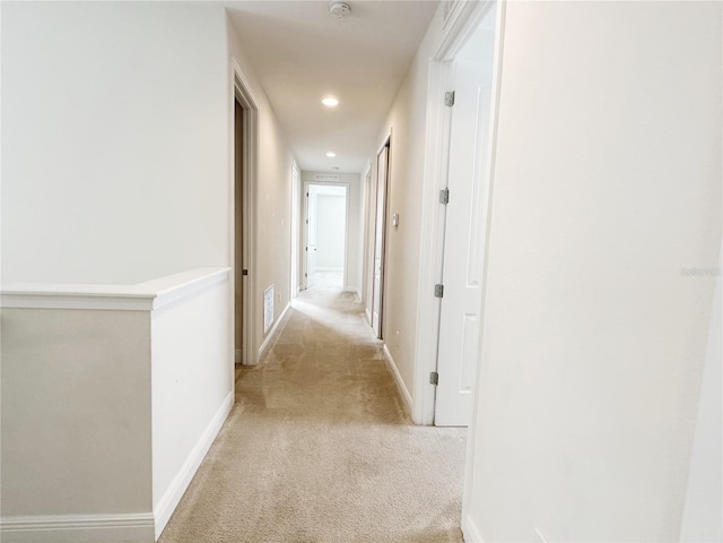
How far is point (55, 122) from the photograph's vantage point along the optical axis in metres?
2.02

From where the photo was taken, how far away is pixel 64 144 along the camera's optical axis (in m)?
2.03

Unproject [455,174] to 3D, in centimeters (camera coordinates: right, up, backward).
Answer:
(56, 57, -205)

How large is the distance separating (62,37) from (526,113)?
256 cm

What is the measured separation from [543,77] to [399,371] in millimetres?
2321

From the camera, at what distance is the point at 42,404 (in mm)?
1267

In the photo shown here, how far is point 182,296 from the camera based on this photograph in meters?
1.53

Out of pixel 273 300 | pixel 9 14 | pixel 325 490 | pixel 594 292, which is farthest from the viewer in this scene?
pixel 273 300

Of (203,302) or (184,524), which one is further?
(203,302)

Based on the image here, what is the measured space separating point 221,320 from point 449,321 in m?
1.41

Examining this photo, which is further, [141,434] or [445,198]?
[445,198]

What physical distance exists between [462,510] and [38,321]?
1777 millimetres

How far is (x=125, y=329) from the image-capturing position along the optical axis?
128 cm

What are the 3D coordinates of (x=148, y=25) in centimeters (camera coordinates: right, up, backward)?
(-123, 142, -200)

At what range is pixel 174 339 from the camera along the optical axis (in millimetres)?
1495

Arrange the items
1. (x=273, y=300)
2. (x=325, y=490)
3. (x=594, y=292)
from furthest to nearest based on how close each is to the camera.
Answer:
1. (x=273, y=300)
2. (x=325, y=490)
3. (x=594, y=292)

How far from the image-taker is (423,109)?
7.39ft

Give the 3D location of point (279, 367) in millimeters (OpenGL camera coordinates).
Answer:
(-744, -868, -3141)

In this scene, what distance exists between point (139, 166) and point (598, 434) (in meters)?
2.46

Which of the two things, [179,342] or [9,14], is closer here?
[179,342]

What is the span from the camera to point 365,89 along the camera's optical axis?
3121 mm

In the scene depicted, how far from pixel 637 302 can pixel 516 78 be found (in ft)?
2.61

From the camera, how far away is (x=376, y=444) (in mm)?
2035
